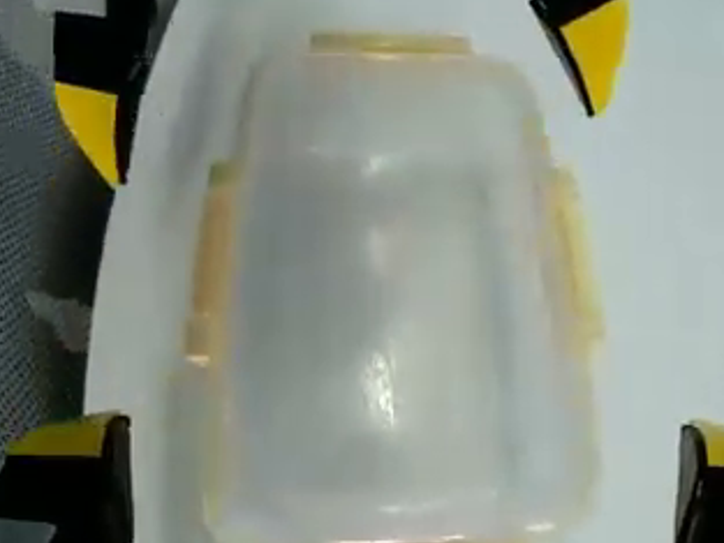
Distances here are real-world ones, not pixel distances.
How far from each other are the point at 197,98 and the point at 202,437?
0.18m

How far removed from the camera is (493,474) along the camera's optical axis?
0.18 meters

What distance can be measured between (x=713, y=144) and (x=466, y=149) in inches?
6.88

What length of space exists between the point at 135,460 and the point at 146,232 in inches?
4.21

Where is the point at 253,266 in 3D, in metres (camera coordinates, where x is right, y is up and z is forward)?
(-0.048, 0.001, 0.216)

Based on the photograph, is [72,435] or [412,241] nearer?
[72,435]

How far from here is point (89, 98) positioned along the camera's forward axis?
11.4cm

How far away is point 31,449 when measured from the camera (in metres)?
0.08

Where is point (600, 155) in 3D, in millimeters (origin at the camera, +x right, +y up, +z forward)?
(131, 62, 242)

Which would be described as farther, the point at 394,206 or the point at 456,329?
the point at 394,206

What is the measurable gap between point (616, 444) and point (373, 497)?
0.352 feet

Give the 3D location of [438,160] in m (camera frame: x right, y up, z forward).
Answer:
(0.038, 0.055, 0.237)

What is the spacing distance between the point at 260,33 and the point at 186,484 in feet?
0.82

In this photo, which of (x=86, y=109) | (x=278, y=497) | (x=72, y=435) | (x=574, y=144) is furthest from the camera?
(x=574, y=144)

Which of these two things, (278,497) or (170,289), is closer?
(278,497)

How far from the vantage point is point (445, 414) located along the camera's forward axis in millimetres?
194

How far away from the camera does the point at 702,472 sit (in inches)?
2.79

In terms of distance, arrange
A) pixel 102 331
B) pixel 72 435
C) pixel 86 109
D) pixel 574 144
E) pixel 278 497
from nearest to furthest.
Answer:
pixel 72 435 → pixel 86 109 → pixel 278 497 → pixel 102 331 → pixel 574 144

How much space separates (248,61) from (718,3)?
422 mm

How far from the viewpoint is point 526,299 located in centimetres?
21.2

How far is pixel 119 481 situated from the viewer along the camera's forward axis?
8.6cm

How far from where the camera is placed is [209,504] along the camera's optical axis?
0.584 ft

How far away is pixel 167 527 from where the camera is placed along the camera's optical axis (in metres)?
0.17
